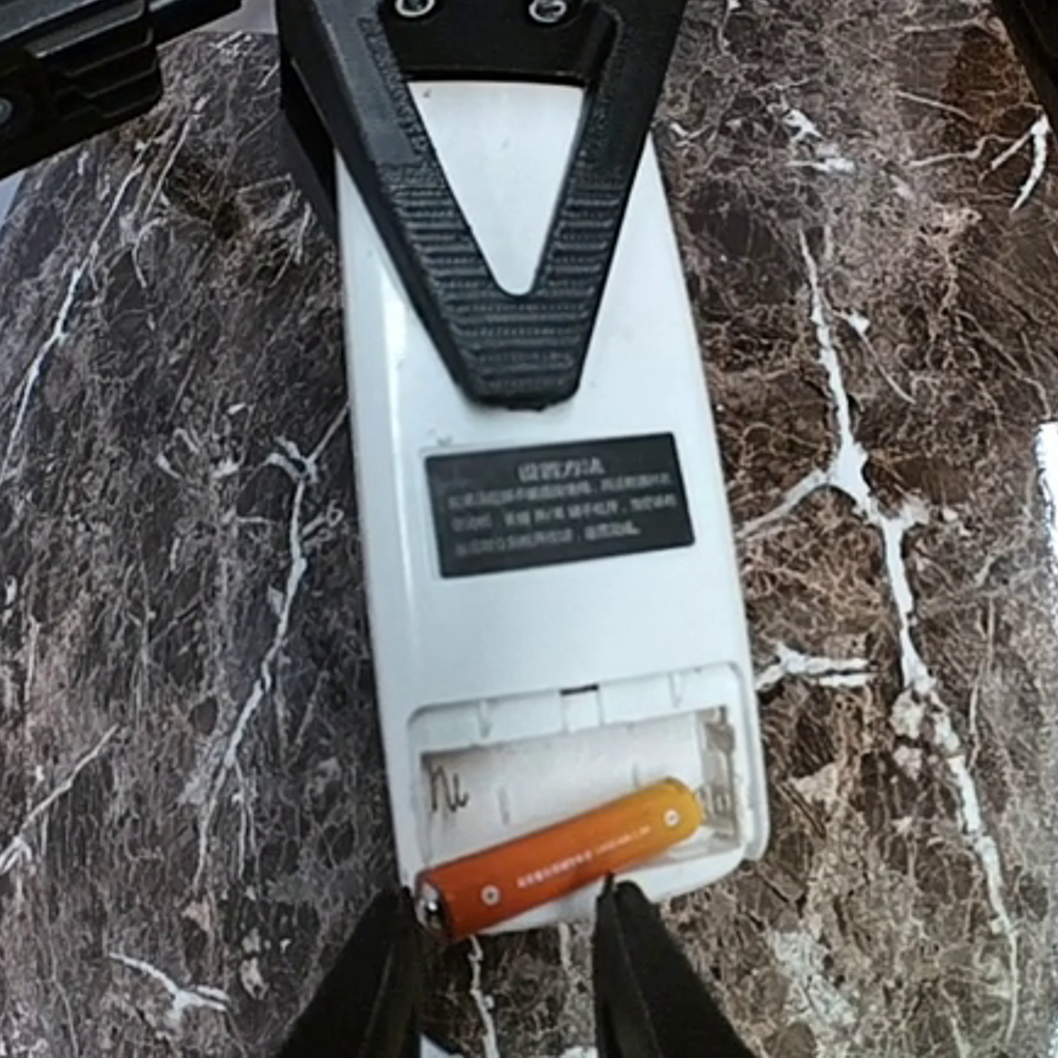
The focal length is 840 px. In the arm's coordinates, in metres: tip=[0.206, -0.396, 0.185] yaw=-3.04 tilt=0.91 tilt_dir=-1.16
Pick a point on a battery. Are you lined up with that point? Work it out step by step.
Battery: at (486, 888)
Spot straight below the gripper: (525, 915)
Error right in the picture ≈ -0.005 m
Error up in the picture ≈ 0.004 m
Picture right, in the arm's axes = (cos(yaw), sin(yaw)) = (cos(-3.04), sin(-3.04)) = (-0.995, -0.101)
Picture up, in the arm's axes = (-sin(yaw), cos(yaw)) = (0.101, -0.995)
Move = error right * picture right + error up * picture up = -0.005 * (-0.995, -0.101) + 0.004 * (0.101, -0.995) = (0.005, -0.003) m
New position = tip + move = (0.206, -0.396) + (0.005, -0.003) = (0.211, -0.399) m
Distance to move = sqrt(0.005^2 + (-0.003)^2) = 0.006 m
Lined up (within 0.02 m)? 0.006 < 0.02, so yes
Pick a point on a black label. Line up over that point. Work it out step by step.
Black label: at (593, 498)
Spot straight below the gripper: (525, 915)
Error right in the picture ≈ 0.013 m
Error up in the picture ≈ 0.055 m
Picture right, in the arm's axes = (cos(yaw), sin(yaw)) = (cos(-3.04), sin(-3.04)) = (-0.995, -0.101)
Picture up, in the arm's axes = (-sin(yaw), cos(yaw)) = (0.101, -0.995)
Move = error right * picture right + error up * picture up = 0.013 * (-0.995, -0.101) + 0.055 * (0.101, -0.995) = (-0.007, -0.056) m
New position = tip + move = (0.206, -0.396) + (-0.007, -0.056) = (0.199, -0.452) m
Distance to move = sqrt((-0.007)^2 + (-0.056)^2) = 0.056 m
Lined up before the move (within 0.02 m)? 0.056 >= 0.02, so no
